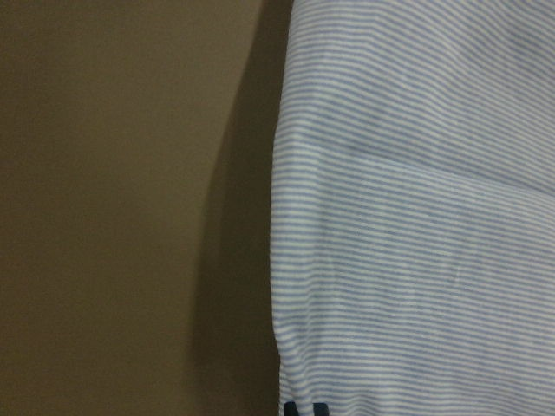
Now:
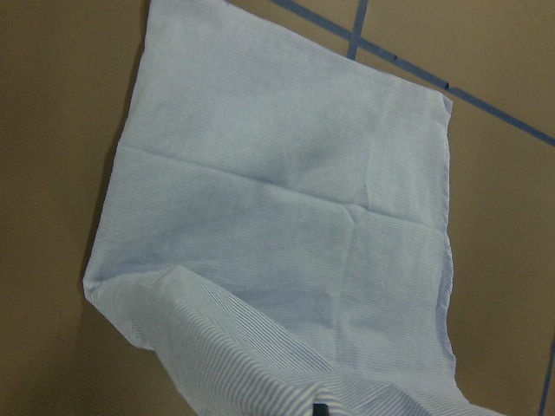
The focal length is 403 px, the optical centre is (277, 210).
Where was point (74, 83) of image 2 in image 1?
out of view
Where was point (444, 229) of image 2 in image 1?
out of view
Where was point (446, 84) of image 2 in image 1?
out of view
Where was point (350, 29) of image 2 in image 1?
out of view
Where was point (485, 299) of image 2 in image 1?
out of view
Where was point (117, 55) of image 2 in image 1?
out of view
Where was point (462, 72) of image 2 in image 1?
out of view
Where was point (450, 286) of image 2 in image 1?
out of view
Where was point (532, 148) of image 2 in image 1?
out of view
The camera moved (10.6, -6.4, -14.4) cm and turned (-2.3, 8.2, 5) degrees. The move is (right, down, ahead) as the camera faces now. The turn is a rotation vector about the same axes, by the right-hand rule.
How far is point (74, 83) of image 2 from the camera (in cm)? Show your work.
Same point in image 1: out of view, so can't triangulate
Estimated depth ≈ 30.8 cm
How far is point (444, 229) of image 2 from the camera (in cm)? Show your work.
Same point in image 1: out of view, so can't triangulate
Estimated depth ≈ 43.5 cm
